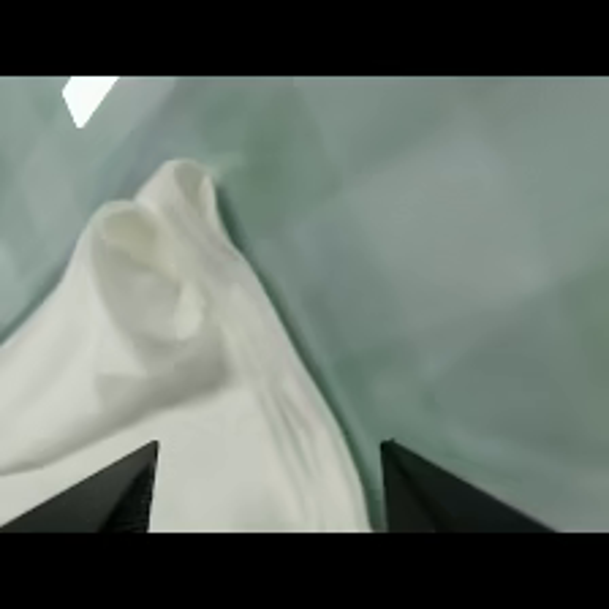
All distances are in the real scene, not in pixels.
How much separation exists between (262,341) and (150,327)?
1.77 inches

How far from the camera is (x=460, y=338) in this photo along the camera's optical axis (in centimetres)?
15.0

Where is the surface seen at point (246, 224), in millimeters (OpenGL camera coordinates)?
(-6, 34, -188)

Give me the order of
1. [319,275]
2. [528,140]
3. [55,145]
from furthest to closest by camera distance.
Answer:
[55,145], [319,275], [528,140]

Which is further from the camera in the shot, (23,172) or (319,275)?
(23,172)

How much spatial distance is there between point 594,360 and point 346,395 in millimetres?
68

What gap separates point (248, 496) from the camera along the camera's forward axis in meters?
0.22

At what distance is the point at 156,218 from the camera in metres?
0.20

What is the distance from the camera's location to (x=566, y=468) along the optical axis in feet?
0.46

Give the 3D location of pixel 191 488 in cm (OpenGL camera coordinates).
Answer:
(-2.9, -5.9, -24.4)

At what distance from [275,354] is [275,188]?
5.1 centimetres

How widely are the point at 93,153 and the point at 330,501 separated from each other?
151 millimetres

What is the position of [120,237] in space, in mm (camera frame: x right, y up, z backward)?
(-48, 34, -209)

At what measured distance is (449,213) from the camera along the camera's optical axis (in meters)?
0.14

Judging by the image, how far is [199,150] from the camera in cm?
19.2

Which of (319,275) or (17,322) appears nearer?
(319,275)

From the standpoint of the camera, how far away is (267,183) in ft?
0.58

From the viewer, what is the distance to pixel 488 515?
0.14 m

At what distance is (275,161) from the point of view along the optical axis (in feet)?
0.56

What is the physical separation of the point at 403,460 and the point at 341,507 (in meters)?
0.03

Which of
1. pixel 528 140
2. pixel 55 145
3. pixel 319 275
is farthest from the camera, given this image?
pixel 55 145

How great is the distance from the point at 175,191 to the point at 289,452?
0.09 meters

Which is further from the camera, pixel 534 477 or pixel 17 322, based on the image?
pixel 17 322
